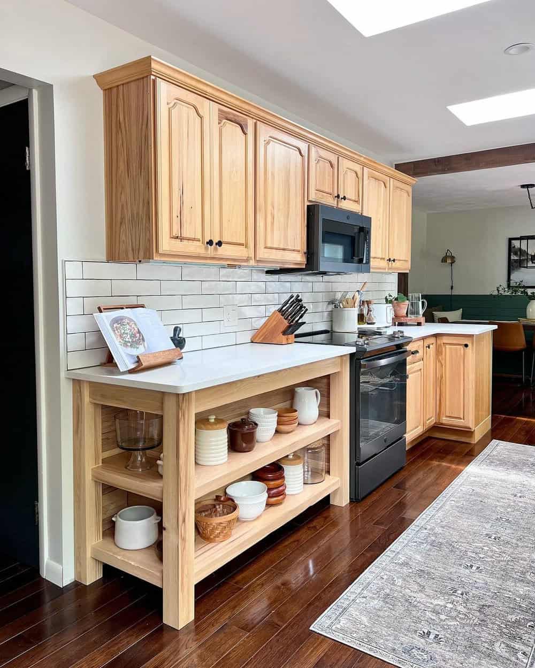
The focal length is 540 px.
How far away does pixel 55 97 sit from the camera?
7.37ft

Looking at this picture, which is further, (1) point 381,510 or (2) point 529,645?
(1) point 381,510

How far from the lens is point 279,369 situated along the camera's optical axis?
2.48m

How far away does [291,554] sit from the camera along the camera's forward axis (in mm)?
2549

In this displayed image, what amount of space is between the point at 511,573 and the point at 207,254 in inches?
77.8

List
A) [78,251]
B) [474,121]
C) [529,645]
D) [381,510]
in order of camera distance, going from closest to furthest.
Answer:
[529,645]
[78,251]
[381,510]
[474,121]

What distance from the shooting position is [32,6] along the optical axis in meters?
2.15

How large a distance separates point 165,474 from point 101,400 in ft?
1.49

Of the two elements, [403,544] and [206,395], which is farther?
[403,544]

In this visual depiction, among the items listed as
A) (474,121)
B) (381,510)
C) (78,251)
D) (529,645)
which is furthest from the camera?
(474,121)

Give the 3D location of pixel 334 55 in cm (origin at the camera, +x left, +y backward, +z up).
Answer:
(-35, -286, 147)

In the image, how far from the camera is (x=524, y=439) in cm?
454

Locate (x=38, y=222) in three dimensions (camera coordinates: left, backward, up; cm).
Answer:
(98, -232, 48)

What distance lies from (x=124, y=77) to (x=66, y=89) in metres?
0.25

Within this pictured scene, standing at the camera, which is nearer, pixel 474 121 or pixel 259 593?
pixel 259 593

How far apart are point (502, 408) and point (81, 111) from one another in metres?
5.04

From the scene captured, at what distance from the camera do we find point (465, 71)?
311 centimetres

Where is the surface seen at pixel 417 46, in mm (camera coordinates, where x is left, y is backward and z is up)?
(-756, -2754, 1453)

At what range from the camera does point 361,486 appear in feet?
10.4

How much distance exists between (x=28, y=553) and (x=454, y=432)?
334cm

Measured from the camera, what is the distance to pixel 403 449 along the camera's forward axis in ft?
12.3

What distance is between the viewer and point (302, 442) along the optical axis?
2.78 m

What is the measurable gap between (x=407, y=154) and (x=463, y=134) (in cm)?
73
